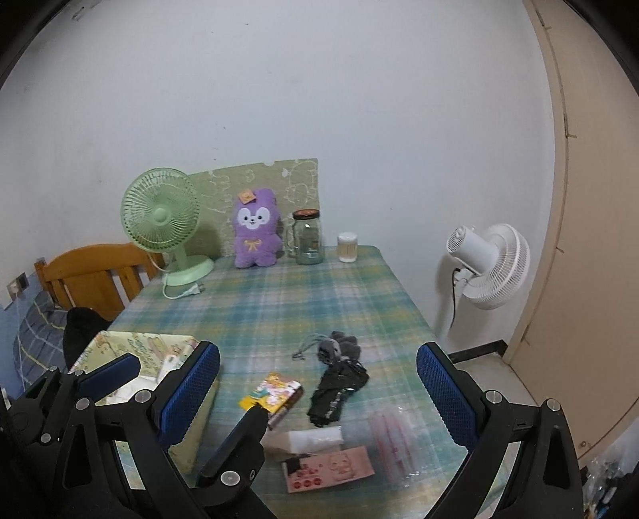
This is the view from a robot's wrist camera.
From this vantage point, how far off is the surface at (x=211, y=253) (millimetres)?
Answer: 761
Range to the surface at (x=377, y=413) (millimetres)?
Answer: 272
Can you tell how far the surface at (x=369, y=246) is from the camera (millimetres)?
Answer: 774
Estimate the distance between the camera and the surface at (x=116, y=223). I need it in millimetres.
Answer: 664
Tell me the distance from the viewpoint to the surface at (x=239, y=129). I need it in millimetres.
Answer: 593
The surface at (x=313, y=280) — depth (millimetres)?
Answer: 591
